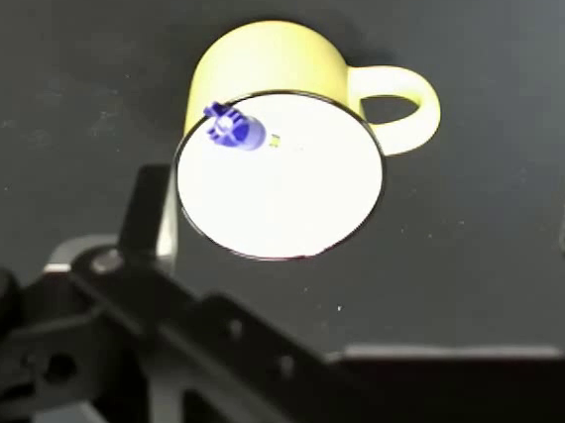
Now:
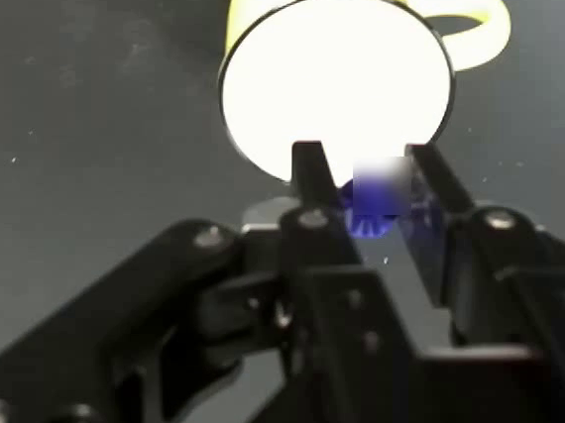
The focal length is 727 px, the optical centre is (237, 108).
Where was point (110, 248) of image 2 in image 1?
hidden
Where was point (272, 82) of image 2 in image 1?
[221, 166]
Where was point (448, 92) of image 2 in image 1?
[381, 177]
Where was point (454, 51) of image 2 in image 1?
[385, 139]
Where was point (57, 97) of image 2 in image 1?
[29, 157]
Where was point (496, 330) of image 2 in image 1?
on the gripper
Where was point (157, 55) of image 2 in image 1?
[123, 122]
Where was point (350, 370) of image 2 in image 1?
on the gripper
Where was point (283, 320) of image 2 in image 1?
on the gripper
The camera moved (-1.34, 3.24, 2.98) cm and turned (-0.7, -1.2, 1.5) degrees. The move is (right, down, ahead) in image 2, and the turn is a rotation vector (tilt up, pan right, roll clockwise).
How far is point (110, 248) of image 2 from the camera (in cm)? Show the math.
Same point in image 1: hidden, so can't triangulate
Depth ≈ 45.6 cm
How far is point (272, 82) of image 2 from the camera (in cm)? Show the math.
Same point in image 1: (221, 166)
Lens distortion: small
Without the rotation = (221, 166) rotated by (0.7, 1.2, -1.5) degrees = (238, 157)
Parallax in y = 157 − 82 = 75 px
Pixels from centre = 157 − 108 = 49 px
Depth = (focal length × move down − pixels from centre × move ahead) / parallax = (727 × 3.24 − 49 × 2.98) / 75 = (2355.48 − 146.02) / 75 = 2209.46 / 75 = 29.5 cm
